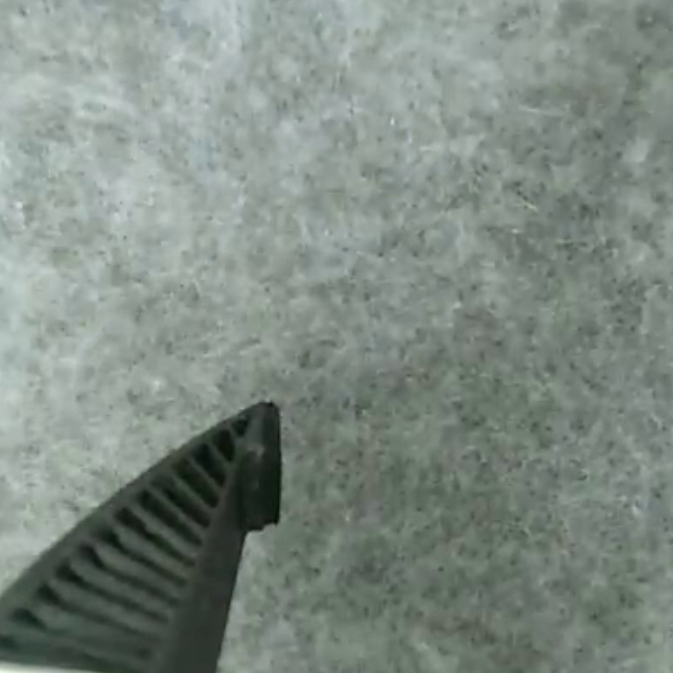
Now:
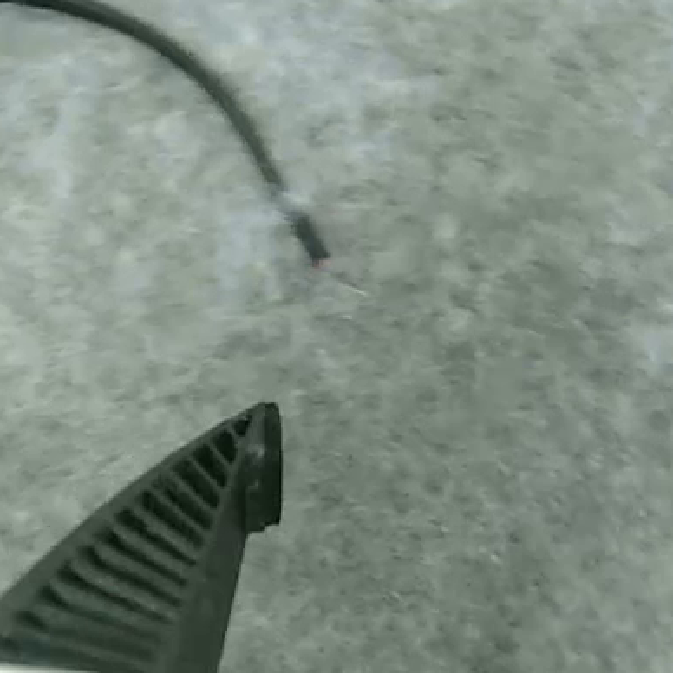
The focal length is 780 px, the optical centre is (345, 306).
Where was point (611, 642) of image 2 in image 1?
out of view
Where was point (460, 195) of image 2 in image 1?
[658, 116]
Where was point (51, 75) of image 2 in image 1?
out of view
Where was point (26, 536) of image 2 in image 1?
[157, 406]
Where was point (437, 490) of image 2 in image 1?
[582, 429]
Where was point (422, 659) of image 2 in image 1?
[540, 597]
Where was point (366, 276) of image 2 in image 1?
[541, 191]
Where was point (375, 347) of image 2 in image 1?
[539, 269]
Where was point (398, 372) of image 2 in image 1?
[559, 299]
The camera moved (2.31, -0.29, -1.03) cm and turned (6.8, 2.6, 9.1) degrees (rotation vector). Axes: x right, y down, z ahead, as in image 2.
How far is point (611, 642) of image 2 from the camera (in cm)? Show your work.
In image 1: out of view, so can't triangulate
Depth ≈ 14.7 cm
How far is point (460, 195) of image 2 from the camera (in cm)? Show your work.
In image 1: (658, 116)
Lens distortion: small
Without the rotation = (658, 116) rotated by (-6.8, -2.6, -9.1) degrees = (585, 172)
Shift in x = 585 − 460 = 125 px
Pixels from centre = 585 − 345 = 240 px
Depth = (focal length × move right − pixels from centre × move ahead) / shift = (780 × 2.31 − 240 × (-1.03)) / 125 = (1801.8 − (-247.2)) / 125 = 2049 / 125 = 16.4 cm
